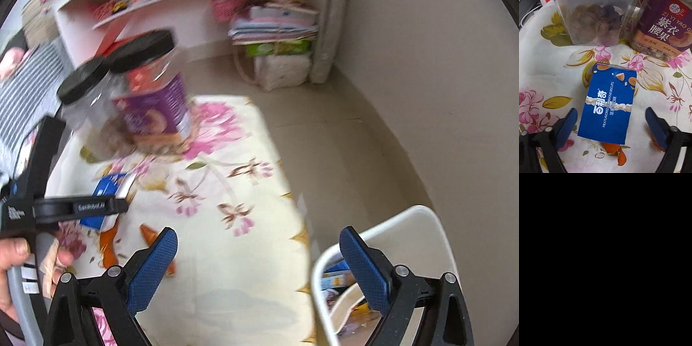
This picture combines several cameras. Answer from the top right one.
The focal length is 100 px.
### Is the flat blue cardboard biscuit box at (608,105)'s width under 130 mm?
yep

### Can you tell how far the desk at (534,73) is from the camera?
131 mm from the camera.

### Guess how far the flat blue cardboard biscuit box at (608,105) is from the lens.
107 mm.

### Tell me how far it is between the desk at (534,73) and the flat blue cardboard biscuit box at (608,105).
Roughly 142 mm.

